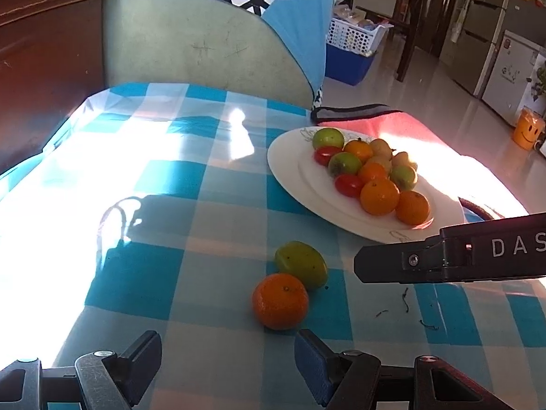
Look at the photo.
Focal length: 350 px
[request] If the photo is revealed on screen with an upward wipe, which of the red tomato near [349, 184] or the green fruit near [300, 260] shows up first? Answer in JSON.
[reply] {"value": "the green fruit"}
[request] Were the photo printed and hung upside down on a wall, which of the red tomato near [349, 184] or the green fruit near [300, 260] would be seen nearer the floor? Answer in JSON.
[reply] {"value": "the red tomato"}
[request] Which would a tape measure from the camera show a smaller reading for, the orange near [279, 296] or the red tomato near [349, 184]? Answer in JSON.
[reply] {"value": "the orange"}
